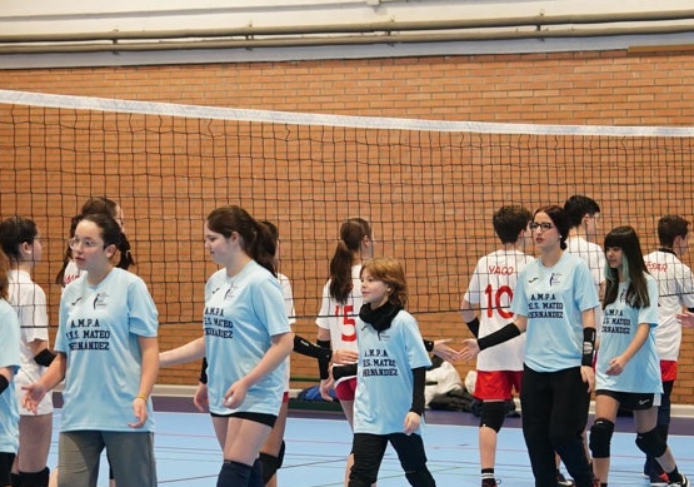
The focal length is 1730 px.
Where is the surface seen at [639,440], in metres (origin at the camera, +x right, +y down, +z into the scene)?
(2.07, 1.39, 12.19)

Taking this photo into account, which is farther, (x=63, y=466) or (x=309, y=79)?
(x=309, y=79)

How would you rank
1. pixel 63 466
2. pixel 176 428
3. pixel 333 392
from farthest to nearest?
pixel 176 428
pixel 333 392
pixel 63 466

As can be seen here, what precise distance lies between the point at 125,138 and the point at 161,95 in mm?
953

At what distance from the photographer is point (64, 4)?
21.9m

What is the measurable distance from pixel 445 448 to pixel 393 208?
16.1 feet

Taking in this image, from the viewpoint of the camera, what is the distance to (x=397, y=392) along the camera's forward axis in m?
9.33

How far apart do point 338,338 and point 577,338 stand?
147cm

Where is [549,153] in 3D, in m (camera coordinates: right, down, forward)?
(2.16, -0.96, 18.54)

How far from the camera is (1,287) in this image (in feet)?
25.6

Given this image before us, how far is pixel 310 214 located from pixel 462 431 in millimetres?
3730

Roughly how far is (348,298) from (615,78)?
29.5 ft

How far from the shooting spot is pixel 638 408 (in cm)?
1181

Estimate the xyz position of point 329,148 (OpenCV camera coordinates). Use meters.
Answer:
(-0.20, -1.08, 19.76)

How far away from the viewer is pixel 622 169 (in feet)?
60.6

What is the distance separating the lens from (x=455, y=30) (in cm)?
1949

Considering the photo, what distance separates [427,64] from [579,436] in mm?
9806

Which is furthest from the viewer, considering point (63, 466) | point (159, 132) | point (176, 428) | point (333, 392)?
point (159, 132)

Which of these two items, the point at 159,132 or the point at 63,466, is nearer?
the point at 63,466

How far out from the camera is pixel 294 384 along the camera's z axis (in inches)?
786

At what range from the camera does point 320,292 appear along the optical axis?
20011 millimetres

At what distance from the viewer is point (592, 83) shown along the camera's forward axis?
18.9 meters
